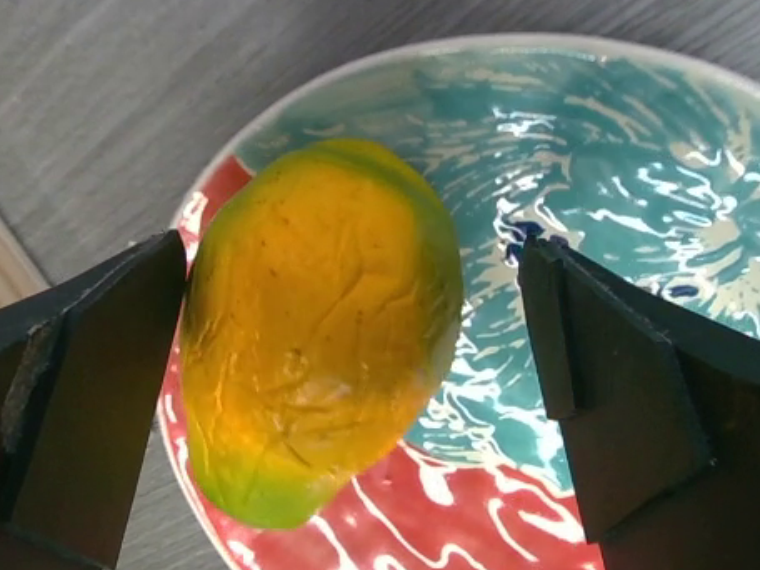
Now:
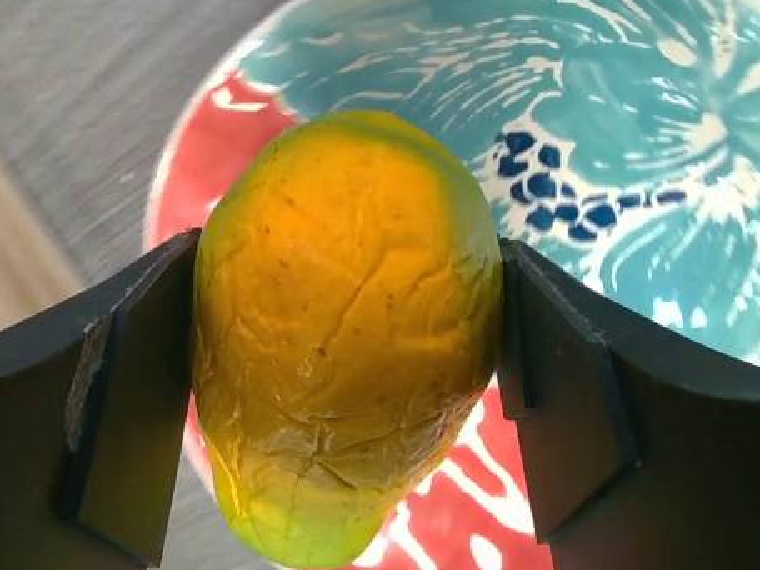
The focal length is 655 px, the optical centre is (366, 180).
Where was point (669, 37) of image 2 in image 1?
[680, 141]
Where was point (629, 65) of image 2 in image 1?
[639, 165]
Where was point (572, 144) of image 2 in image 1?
[581, 235]
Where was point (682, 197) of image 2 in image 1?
[695, 292]
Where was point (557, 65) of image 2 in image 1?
[565, 161]
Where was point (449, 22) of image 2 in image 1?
[453, 116]
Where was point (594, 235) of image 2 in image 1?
hidden
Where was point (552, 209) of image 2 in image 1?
hidden
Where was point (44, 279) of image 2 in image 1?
hidden
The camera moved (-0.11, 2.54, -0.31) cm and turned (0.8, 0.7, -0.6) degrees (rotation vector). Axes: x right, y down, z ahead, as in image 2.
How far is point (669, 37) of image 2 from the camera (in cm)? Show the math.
Match in image 1: (680, 141)
Lens distortion: small
Corrected for the turn = (680, 141) rotated by (-0.8, -0.7, 0.6) degrees = (670, 154)
Shift in y = 154 - 37 = 117 px
Pixels from centre = 154 - 180 = -26 px
Depth = (focal length × move down - pixels from centre × move ahead) / shift = (655 × 2.54 - (-26) × (-0.31)) / 117 = (1663.7 - 8.06) / 117 = 1655.64 / 117 = 14.2 cm
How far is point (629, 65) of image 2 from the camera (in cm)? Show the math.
Match in image 1: (639, 165)
Lens distortion: small
Corrected for the turn = (639, 165) rotated by (-0.8, -0.7, 0.6) degrees = (630, 177)
Shift in y = 177 - 65 = 112 px
Pixels from centre = 177 - 180 = -3 px
Depth = (focal length × move down - pixels from centre × move ahead) / shift = (655 × 2.54 - (-3) × (-0.31)) / 112 = (1663.7 - 0.93) / 112 = 1662.77 / 112 = 14.8 cm
